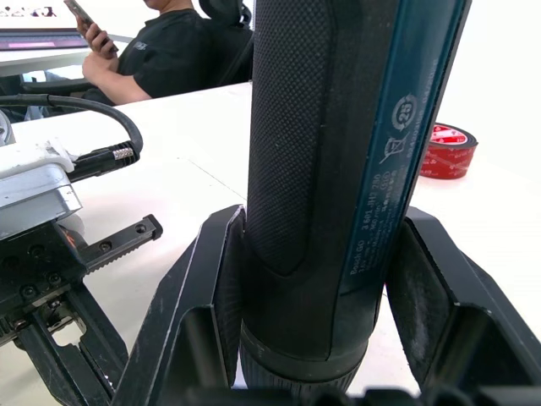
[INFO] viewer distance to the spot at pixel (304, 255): 68 mm
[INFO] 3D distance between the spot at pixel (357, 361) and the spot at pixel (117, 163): 120 mm
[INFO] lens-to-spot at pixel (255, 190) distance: 71 mm
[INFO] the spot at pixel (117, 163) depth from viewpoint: 141 mm
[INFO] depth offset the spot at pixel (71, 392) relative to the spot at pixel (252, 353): 27 mm
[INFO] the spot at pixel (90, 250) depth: 161 mm
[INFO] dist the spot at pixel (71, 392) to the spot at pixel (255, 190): 106 mm
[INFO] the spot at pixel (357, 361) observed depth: 87 mm
